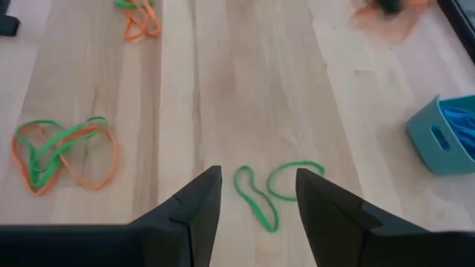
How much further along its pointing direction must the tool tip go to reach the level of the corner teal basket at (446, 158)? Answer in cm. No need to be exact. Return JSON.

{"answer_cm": 16}

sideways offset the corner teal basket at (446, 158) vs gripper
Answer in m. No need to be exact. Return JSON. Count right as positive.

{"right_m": 0.24}

